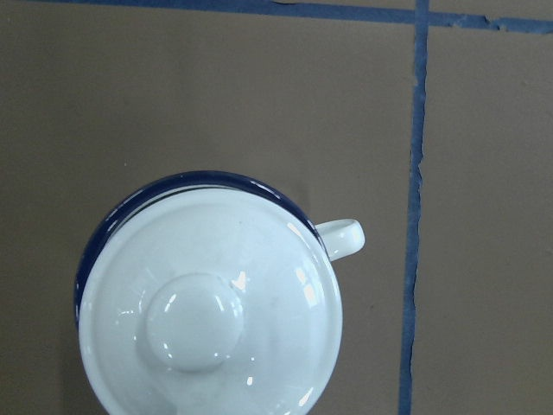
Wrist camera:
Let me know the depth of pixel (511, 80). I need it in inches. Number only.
11.3

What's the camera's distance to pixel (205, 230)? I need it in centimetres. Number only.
15.6

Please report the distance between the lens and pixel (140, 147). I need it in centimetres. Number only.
26.5

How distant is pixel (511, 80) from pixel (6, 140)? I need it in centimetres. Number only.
34.7

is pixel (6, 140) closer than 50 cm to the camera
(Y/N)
Y

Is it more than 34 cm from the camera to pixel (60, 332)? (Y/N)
N

